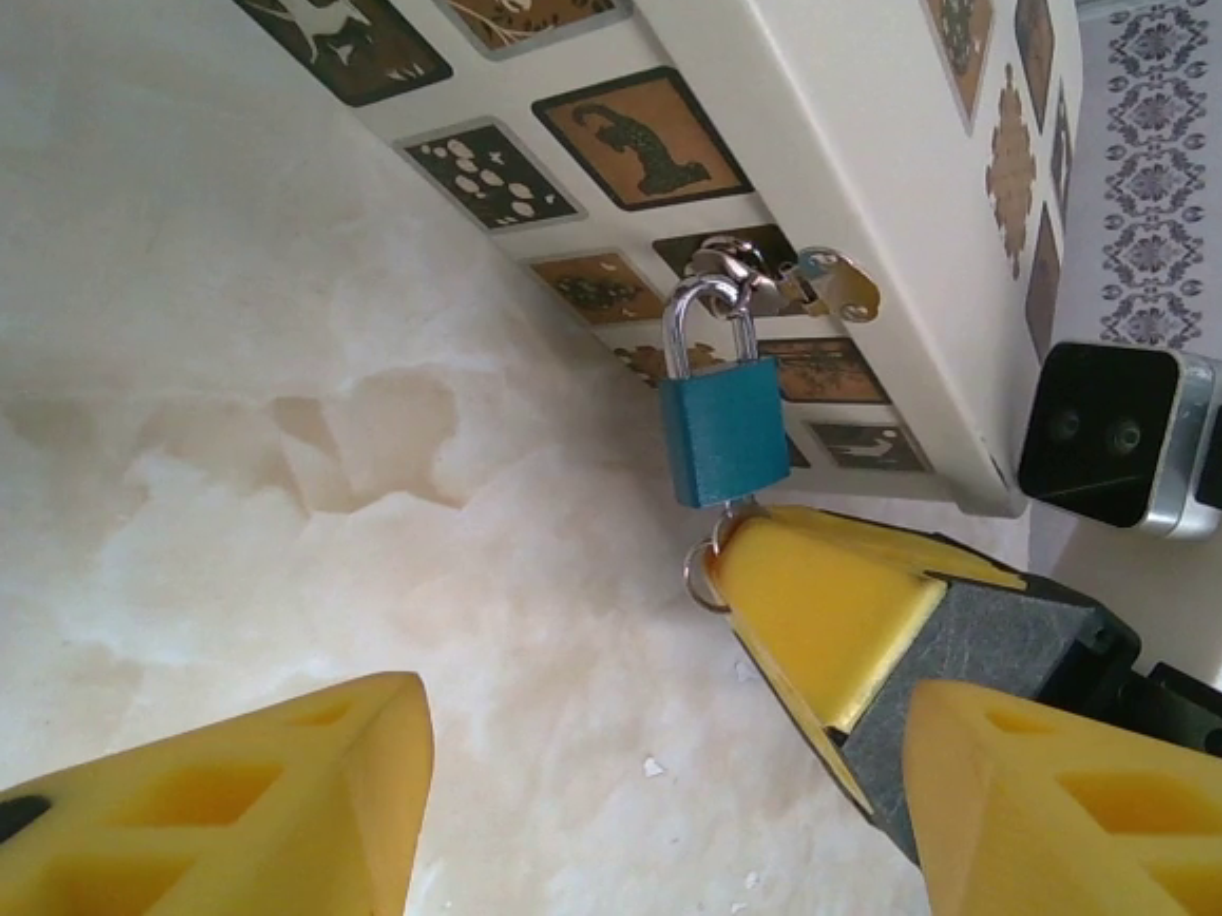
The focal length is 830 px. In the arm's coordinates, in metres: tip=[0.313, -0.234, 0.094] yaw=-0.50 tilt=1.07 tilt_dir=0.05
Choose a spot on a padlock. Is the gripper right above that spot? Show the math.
Padlock: at (724, 410)
Going straight down, the gripper lands at: (258, 623)
Offset right in the image: about 0.057 m
Offset up in the image: about 0.037 m
Image right, in the arm's axes = (cos(yaw), sin(yaw)) = (cos(-0.50), sin(-0.50)) = (0.878, -0.479)
Image up, in the arm's axes = (-sin(yaw), cos(yaw)) = (0.479, 0.878)
Move = offset right * image right + offset up * image up = 0.057 * (0.878, -0.479) + 0.037 * (0.479, 0.878) = (0.068, 0.005) m
Goal = tip + move = (0.313, -0.234) + (0.068, 0.005) = (0.381, -0.229) m
Length of the move = sqrt(0.068^2 + 0.005^2) = 0.068 m
Lined up (within 0.02 m)? 0.068 >= 0.02, so no
